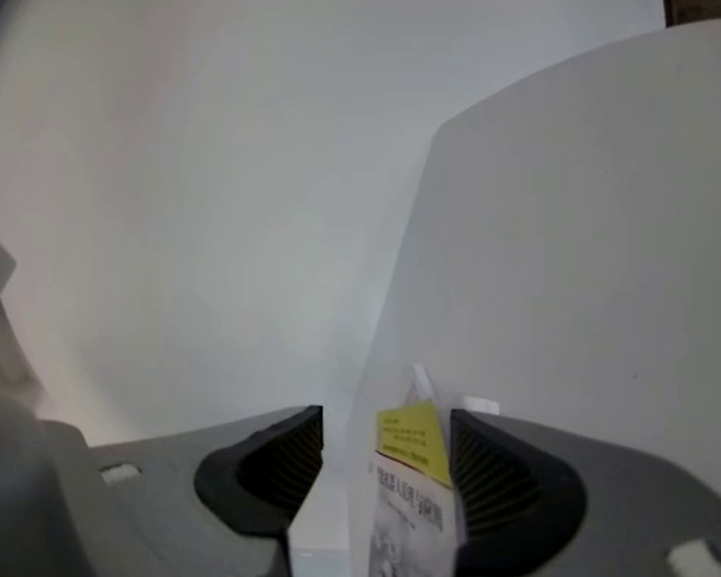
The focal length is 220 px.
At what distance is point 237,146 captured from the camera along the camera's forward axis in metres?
0.302

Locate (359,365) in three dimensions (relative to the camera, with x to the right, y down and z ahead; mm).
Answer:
(-5, 174, 495)

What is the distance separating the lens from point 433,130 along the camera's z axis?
0.298m

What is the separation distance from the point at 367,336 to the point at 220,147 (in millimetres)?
433

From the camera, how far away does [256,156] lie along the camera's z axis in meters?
0.312

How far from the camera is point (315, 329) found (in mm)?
450

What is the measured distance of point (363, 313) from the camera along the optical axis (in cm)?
43.5

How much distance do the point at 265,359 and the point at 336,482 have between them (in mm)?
661

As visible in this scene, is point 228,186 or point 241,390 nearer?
point 228,186

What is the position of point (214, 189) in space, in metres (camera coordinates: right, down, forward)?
(-0.243, -0.165, 0.329)

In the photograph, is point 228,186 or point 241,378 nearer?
point 228,186

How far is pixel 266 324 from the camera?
17.45 inches

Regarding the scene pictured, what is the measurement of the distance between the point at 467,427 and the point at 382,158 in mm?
354

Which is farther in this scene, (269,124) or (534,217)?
(269,124)

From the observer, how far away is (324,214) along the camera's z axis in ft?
1.165

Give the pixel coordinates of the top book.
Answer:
(411,524)

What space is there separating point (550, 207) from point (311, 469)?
0.200 meters

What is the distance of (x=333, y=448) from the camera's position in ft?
2.119
